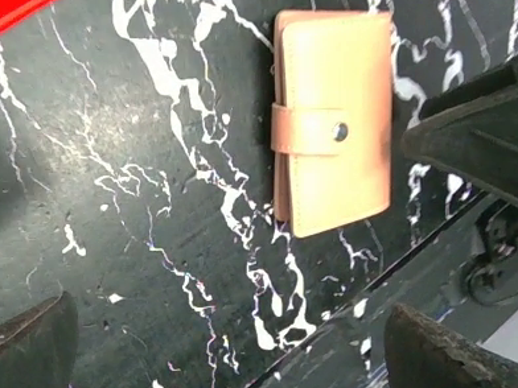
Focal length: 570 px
Actual length of the wallet at [333, 67], please.
10.7 cm
